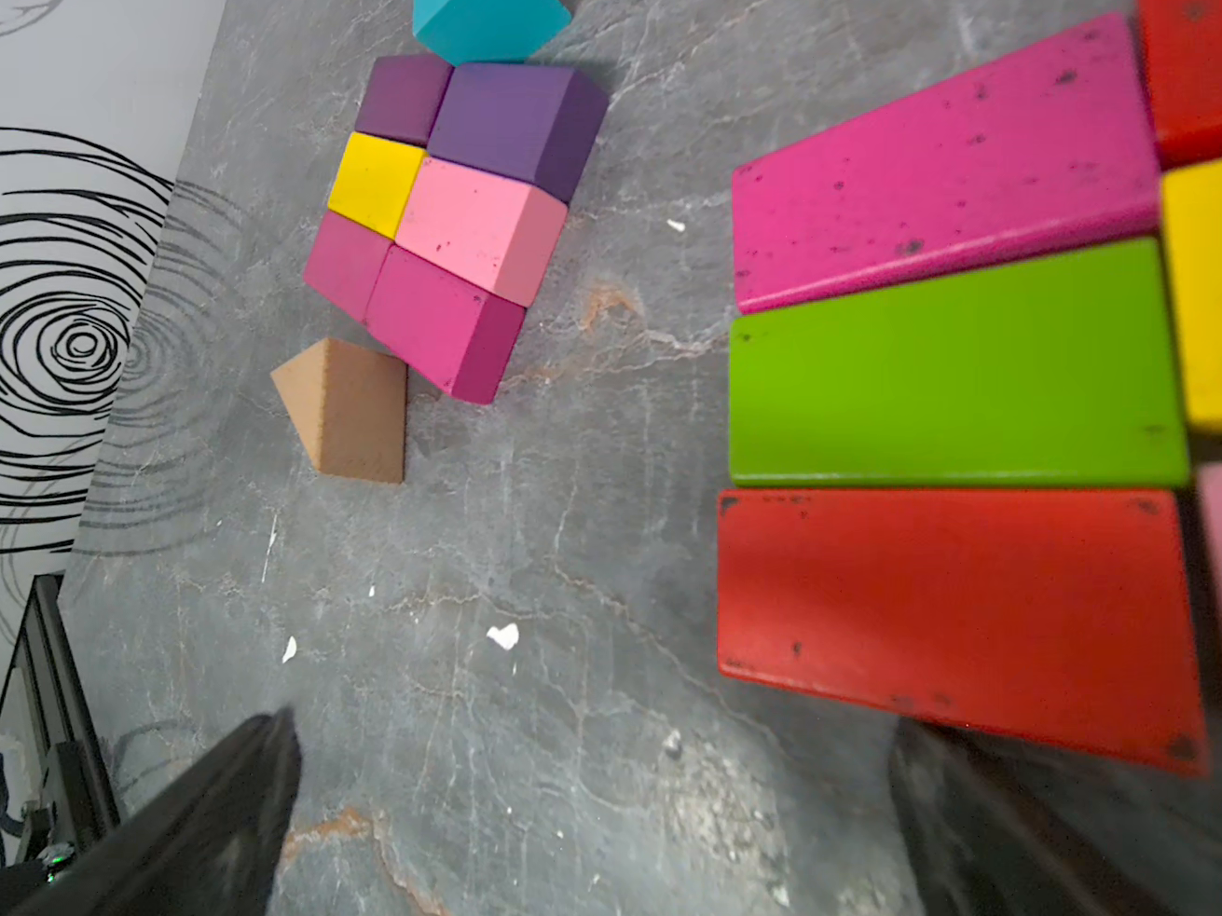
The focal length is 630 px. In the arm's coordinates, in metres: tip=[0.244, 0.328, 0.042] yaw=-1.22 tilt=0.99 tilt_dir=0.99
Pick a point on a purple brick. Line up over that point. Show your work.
Purple brick: pixel (518, 122)
Where the gripper would land: (718, 711)
Gap right in the image ≈ -0.046 m
Gap up in the image ≈ 0.135 m
Image right, in the arm's axes = (cos(yaw), sin(yaw)) = (cos(-1.22), sin(-1.22)) = (0.344, -0.939)
Image up, in the arm's axes = (-sin(yaw), cos(yaw)) = (0.939, 0.344)
Move = gap right × image right + gap up × image up = -0.046 × (0.344, -0.939) + 0.135 × (0.939, 0.344) = (0.111, 0.090) m
New position = tip + move = (0.244, 0.328) + (0.111, 0.090) = (0.355, 0.418) m
Distance to move = √(0.111² + 0.090²) = 0.143 m
Lined up before moving (within 0.02 m)? 0.143 ≥ 0.02, so no
